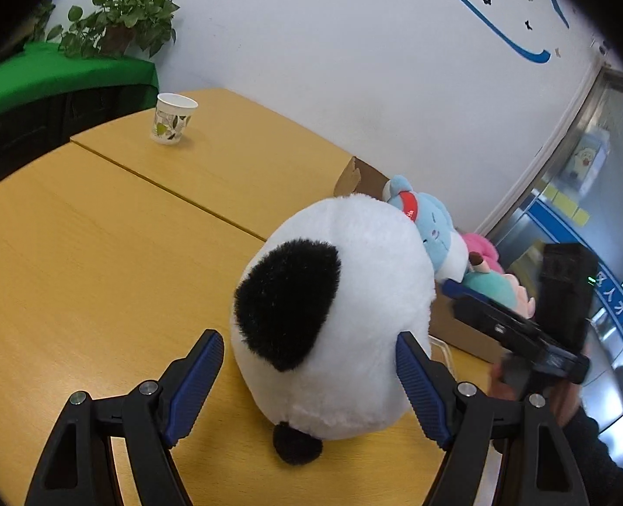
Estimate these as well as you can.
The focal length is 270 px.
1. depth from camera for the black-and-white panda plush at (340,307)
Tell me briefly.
The camera is 11.5 centimeters from the black-and-white panda plush at (340,307).
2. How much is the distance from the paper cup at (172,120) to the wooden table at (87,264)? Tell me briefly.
Straight line: 23.2 centimeters.
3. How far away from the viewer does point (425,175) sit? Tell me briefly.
Close to 96.4 centimeters.
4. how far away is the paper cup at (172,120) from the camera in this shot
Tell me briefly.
Maybe 29.3 centimeters.
